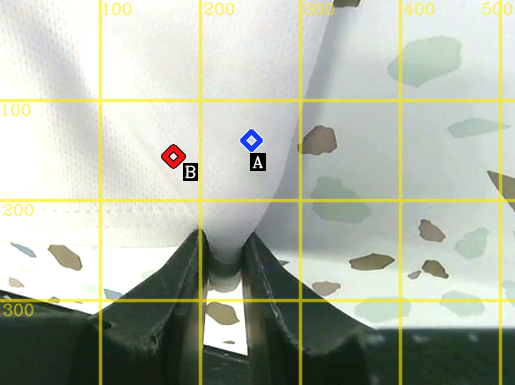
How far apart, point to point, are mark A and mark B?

I'd say 2.4cm.

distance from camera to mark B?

Its depth is about 12.1cm.

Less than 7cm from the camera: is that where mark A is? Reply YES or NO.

NO

